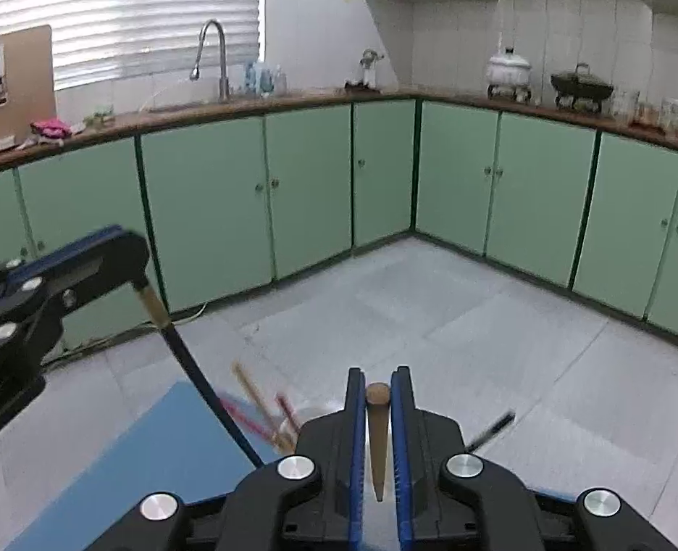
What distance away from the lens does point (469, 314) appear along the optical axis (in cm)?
170.6

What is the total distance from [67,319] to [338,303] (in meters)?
1.058

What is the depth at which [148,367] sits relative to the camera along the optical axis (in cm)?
142.0

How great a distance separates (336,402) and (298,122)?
3.474 feet

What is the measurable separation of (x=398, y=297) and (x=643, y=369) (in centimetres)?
102.8

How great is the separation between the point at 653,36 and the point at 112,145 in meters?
2.291

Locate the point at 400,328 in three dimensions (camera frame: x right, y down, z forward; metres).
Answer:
(0.227, 0.197, 1.628)

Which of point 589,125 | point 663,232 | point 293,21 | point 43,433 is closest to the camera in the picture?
point 43,433

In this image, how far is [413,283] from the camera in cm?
193.3

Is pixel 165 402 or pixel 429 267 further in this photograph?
pixel 429 267

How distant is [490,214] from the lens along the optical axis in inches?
77.18

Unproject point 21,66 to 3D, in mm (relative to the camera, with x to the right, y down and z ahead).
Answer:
(-1105, -693, 1106)

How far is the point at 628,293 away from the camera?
59.61 inches

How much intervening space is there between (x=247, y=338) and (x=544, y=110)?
58.88 inches

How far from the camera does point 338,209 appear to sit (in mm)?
1982

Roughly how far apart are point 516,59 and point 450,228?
0.918 meters

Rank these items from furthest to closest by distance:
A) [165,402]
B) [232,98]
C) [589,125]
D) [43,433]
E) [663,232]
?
[232,98]
[589,125]
[663,232]
[43,433]
[165,402]

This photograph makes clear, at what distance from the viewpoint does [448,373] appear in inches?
55.02

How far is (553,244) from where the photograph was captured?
1.742 m

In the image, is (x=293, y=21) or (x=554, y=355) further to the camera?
(x=293, y=21)

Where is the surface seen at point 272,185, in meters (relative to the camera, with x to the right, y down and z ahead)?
(-0.261, -0.350, 1.706)

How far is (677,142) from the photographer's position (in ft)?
3.856
